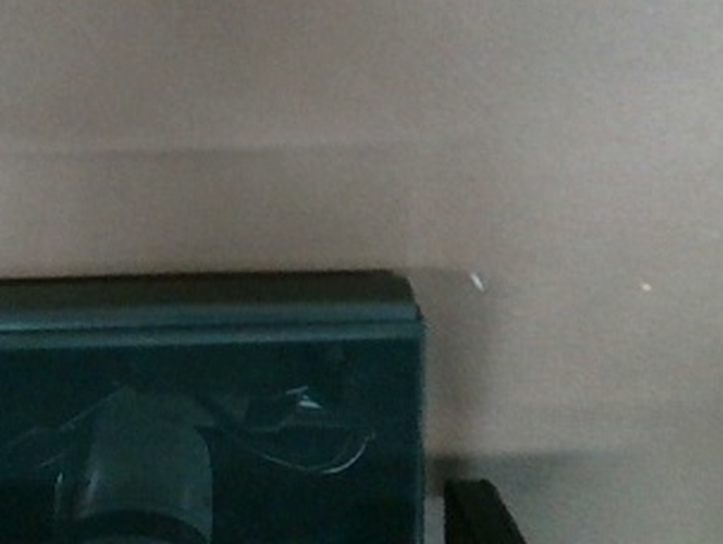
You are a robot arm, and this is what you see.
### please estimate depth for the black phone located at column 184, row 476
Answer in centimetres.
13.2 centimetres.

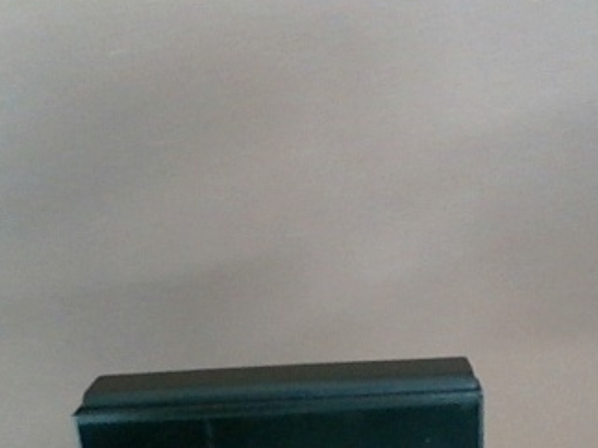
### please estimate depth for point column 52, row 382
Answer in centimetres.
29.1 centimetres.

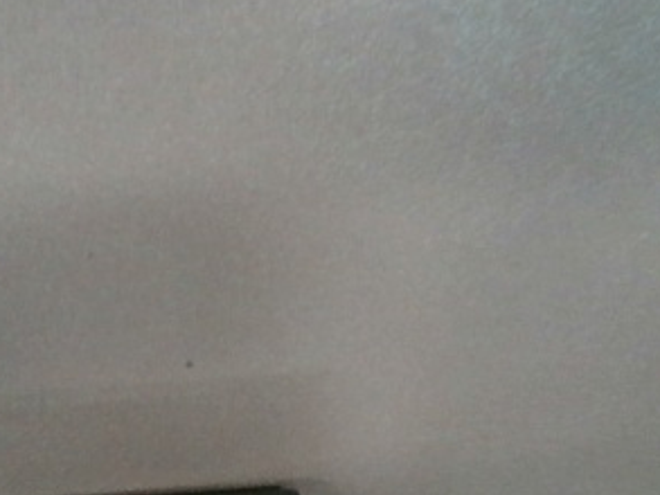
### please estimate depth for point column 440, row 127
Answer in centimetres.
15.5 centimetres.

